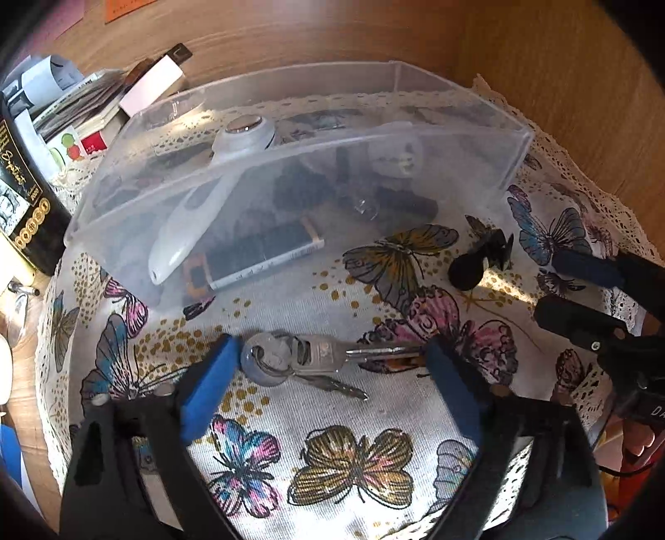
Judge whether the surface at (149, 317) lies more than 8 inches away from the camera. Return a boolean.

False

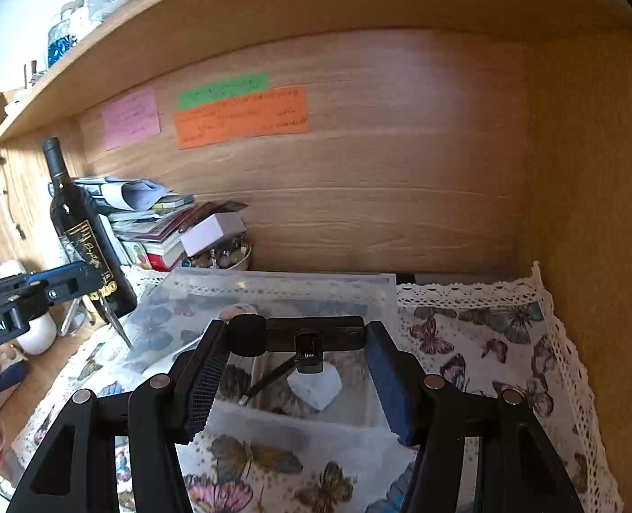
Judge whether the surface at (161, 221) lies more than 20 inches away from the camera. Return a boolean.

False

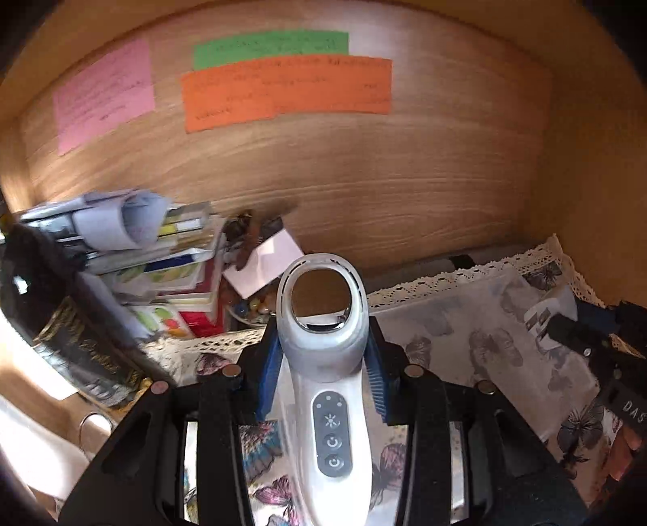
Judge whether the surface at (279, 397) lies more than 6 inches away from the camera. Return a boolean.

True

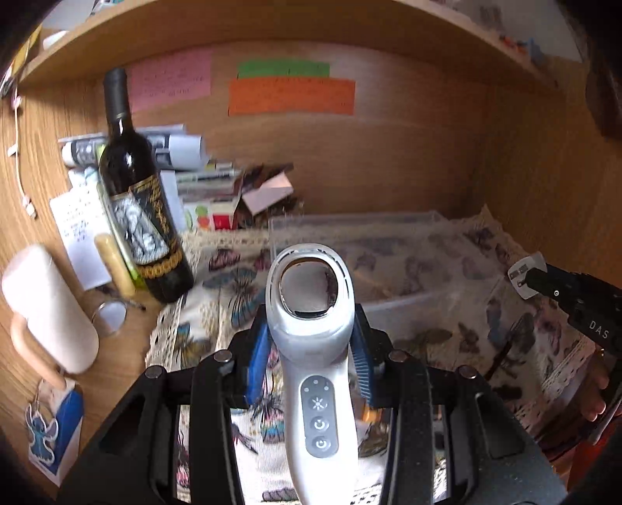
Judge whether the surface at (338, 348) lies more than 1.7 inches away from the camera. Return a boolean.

True

